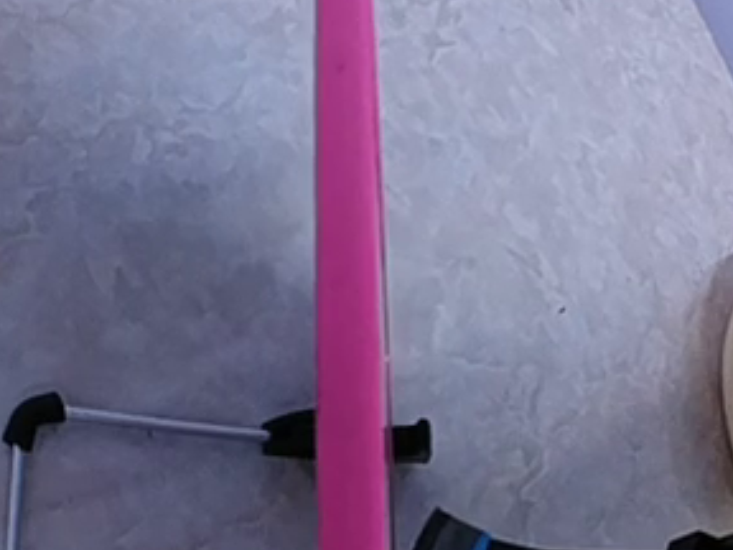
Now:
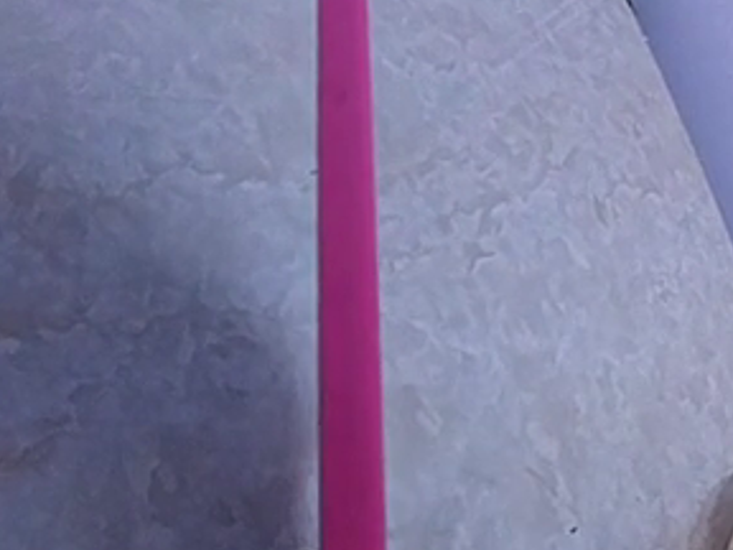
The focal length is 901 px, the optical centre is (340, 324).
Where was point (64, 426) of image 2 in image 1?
[24, 234]
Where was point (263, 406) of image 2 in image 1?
[224, 199]
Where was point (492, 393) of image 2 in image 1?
[463, 176]
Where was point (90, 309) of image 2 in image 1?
[41, 121]
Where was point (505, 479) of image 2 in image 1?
[484, 261]
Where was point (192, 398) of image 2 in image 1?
[151, 196]
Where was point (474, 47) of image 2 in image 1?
out of view
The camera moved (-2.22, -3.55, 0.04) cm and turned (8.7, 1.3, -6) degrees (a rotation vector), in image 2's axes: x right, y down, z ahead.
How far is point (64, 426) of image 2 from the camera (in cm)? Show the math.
In image 1: (24, 234)
Lens distortion: too large to triangulate
Depth by eye ≈ 32.4 cm
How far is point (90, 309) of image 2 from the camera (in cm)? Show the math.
In image 1: (41, 121)
Lens distortion: too large to triangulate
Depth by eye ≈ 34.6 cm
